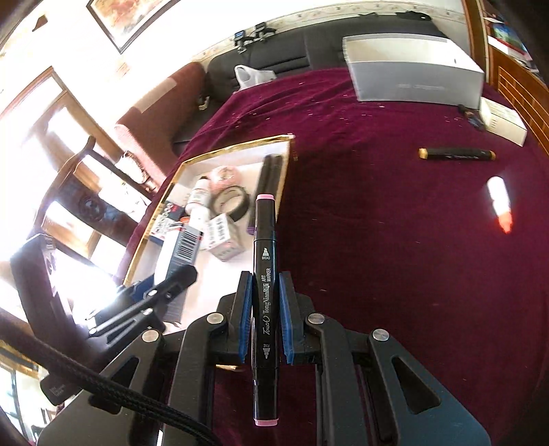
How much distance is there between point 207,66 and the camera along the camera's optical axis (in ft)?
4.28

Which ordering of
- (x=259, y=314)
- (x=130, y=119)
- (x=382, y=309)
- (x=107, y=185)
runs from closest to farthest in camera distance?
1. (x=259, y=314)
2. (x=382, y=309)
3. (x=130, y=119)
4. (x=107, y=185)

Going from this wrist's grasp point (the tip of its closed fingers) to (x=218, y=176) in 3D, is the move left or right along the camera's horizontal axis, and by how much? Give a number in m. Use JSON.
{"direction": "left", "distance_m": 0.073}

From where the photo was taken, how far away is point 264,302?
0.10 metres

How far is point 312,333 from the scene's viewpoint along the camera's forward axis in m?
0.07

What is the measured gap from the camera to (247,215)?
28.5cm

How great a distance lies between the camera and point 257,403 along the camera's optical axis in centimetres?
8.2

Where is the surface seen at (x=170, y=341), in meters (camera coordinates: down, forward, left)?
(0.045, 0.069, 0.037)

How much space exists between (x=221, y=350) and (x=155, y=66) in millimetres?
2348

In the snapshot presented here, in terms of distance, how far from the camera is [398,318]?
0.15 meters

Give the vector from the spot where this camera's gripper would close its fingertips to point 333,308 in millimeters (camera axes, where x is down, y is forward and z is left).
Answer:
(40, 50, -63)

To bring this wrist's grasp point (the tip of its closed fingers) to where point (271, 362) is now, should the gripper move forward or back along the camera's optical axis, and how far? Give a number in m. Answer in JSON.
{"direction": "back", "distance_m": 0.038}

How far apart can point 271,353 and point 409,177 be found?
0.25 meters

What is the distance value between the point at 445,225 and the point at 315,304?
165 millimetres

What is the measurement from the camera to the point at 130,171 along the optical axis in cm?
131.6

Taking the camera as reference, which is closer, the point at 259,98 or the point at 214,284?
the point at 214,284

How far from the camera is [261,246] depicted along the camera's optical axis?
11.8 cm

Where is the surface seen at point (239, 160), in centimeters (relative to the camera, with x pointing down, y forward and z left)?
(-10.8, 33.8, 4.2)

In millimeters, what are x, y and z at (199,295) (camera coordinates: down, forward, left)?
(85, 244, 81)

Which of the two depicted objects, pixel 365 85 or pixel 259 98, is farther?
pixel 259 98

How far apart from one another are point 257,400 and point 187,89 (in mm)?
1702

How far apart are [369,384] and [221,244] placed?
0.694ft

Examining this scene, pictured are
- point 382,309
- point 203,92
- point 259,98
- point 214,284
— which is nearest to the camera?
point 382,309

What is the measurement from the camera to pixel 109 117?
2040mm

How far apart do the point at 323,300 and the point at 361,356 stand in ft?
0.42

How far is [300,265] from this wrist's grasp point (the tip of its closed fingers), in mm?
95

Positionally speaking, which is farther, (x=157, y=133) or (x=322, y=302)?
(x=157, y=133)
